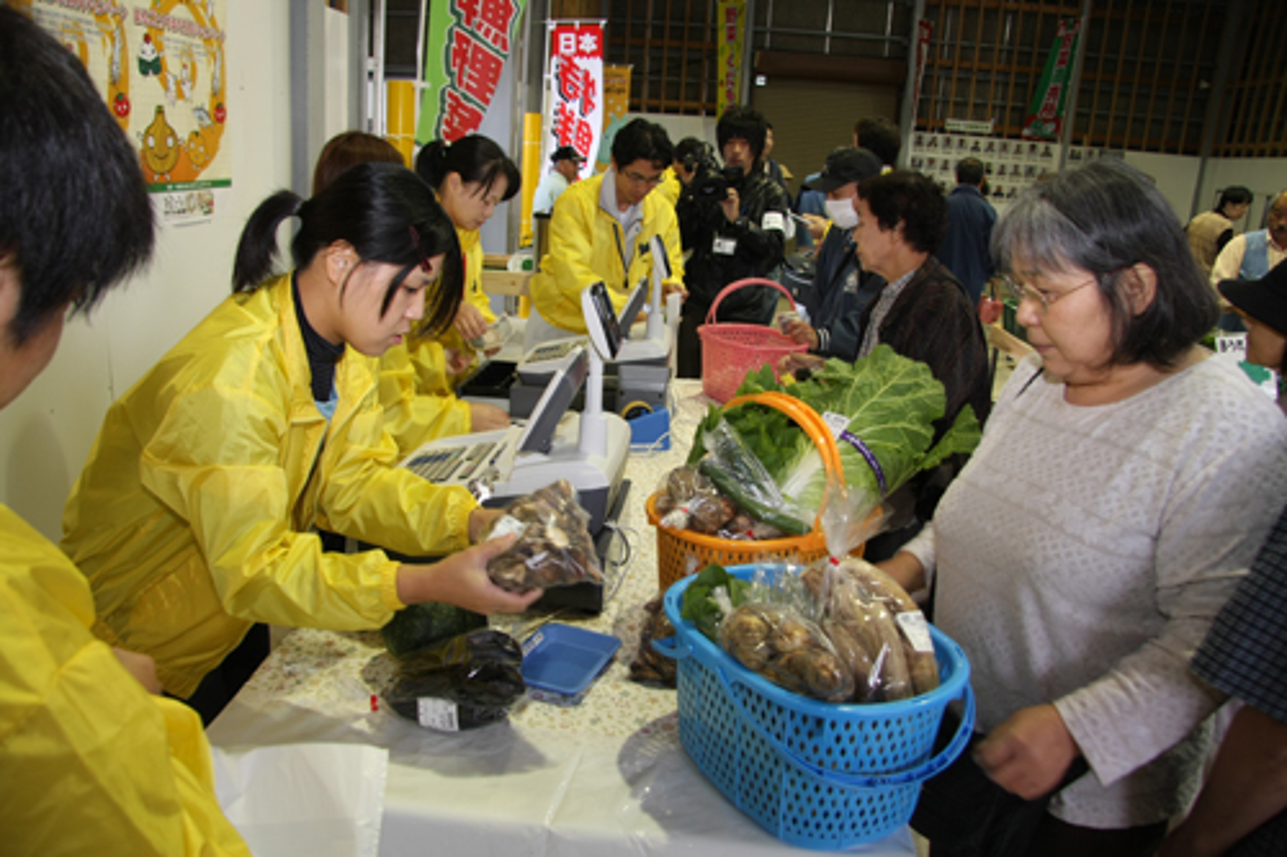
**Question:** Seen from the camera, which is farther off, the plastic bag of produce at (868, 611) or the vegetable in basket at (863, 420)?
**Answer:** Of the plastic bag of produce at (868, 611) and the vegetable in basket at (863, 420), the one sitting further away is the vegetable in basket.

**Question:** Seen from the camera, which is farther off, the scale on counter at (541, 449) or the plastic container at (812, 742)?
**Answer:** Of the scale on counter at (541, 449) and the plastic container at (812, 742), the one sitting further away is the scale on counter.

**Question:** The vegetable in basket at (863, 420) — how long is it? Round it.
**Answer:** Tip to tip, the vegetable in basket at (863, 420) measures about 20in.

